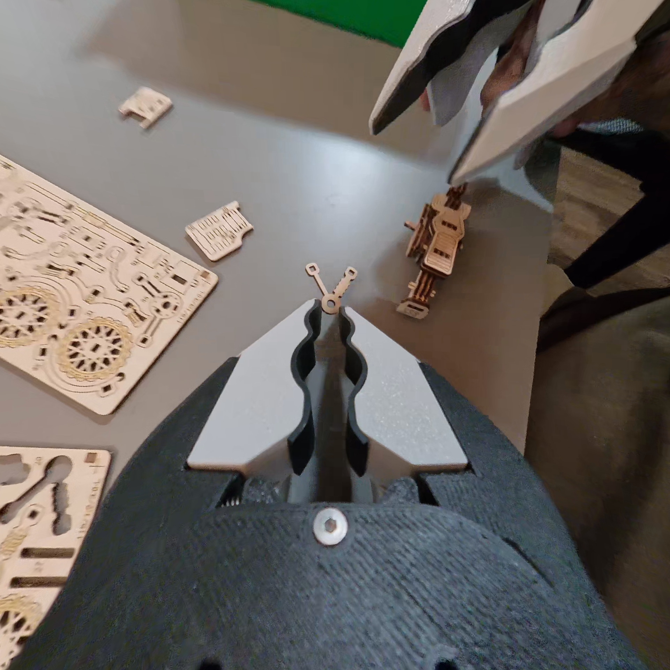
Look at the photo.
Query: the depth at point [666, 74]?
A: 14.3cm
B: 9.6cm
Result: A: 14.3cm
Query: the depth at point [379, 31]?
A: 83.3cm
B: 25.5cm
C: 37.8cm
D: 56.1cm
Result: B: 25.5cm
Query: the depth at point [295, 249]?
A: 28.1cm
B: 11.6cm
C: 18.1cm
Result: C: 18.1cm
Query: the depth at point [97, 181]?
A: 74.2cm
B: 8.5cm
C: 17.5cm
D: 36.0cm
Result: C: 17.5cm
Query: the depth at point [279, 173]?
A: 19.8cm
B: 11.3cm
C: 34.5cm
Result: A: 19.8cm
